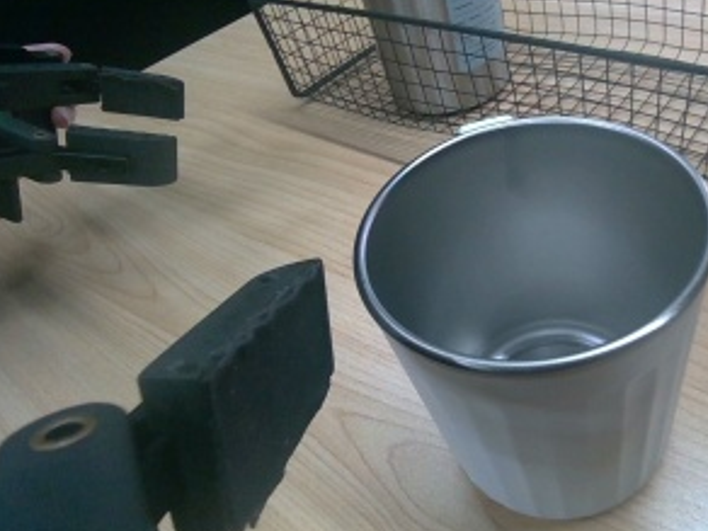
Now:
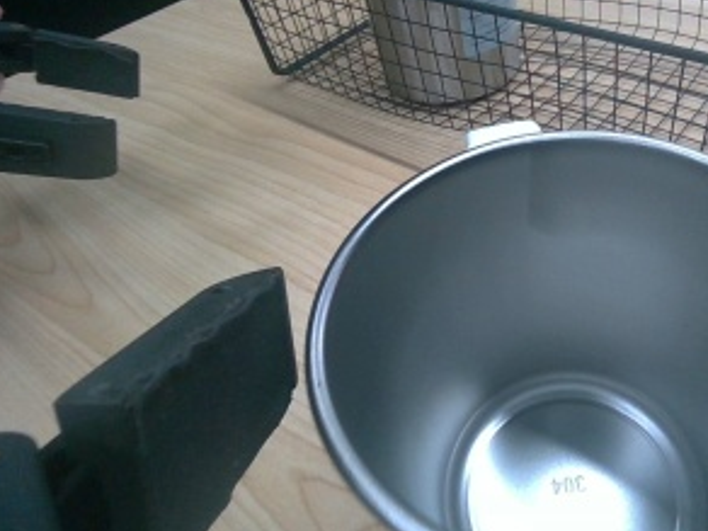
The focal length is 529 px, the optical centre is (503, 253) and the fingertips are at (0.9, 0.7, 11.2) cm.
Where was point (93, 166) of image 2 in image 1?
[161, 175]
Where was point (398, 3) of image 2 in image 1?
[400, 29]
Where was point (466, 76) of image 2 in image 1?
[461, 88]
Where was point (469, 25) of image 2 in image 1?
[460, 45]
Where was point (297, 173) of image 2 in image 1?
[319, 179]
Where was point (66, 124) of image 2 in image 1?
[140, 141]
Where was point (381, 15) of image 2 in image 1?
[386, 41]
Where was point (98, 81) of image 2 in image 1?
[152, 107]
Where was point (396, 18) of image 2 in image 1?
[399, 42]
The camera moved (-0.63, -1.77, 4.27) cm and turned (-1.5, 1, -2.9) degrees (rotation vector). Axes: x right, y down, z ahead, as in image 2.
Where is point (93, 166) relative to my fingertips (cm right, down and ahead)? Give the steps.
Match in image 1: (161, 175)
Lens distortion: small
Without the rotation = (161, 175) rotated by (1.5, -1, 2.9) degrees = (151, 142)
Shift in x = 151 - 93 = 58 px
Pixels from centre = 151 - 503 = -352 px
Depth = (focal length * move right - pixels from centre * move ahead) / shift = (529 * (-0.63) - (-352) * 4.27) / 58 = (-333.27 - (-1503.04)) / 58 = 1169.77 / 58 = 20.2 cm
Right of the camera ≈ -15.8 cm
Down from the camera ≈ -3.4 cm
From the fingertips = (right, down, depth) - fingertips = (-15.8, -3.4, 20.2) - (0.9, 0.7, 11.2) = (-16.7, -4.1, 9.0) cm
Between the fingers? no
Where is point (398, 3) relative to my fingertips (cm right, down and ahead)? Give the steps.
Match in image 1: (400, 29)
Lens distortion: small
Without the rotation = (400, 29) rotated by (1.5, -1, 2.9) degrees = (401, 6)
Shift in x = 401 - 398 = 3 px, too small to triangulate
Estimated depth ≈ 27.1 cm
Right of the camera = (x - centre x) * depth / focal length = (398 - 503) * 27.1 / 529 = -5.4 cm
Down from the camera = (y - centre y) * depth / focal length = (3 - 253) * 27.1 / 529 = -12.8 cm
From the fingertips = (right, down, depth) - fingertips = (-5.4, -12.8, 27.1) - (0.9, 0.7, 11.2) = (-6.3, -13.5, 15.9) cm
Between the fingers? no
